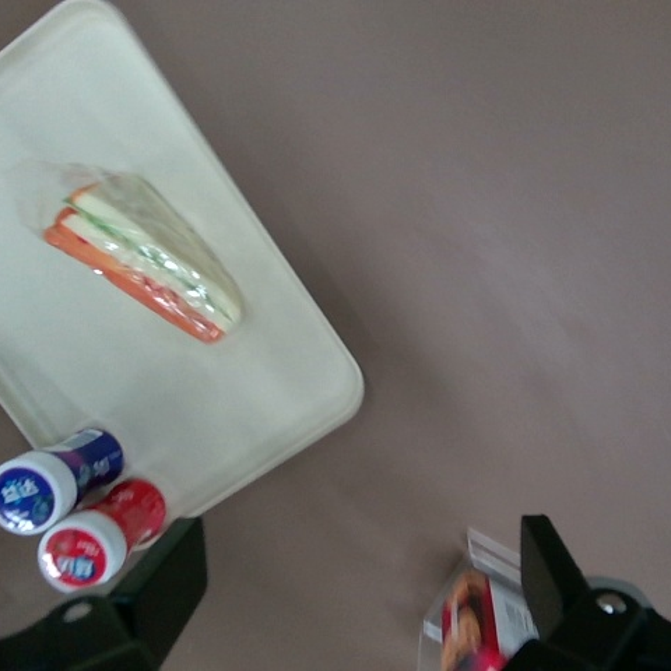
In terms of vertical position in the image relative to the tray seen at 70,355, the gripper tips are further down.
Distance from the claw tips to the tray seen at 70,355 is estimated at 39cm.
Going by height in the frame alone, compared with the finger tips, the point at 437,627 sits lower.
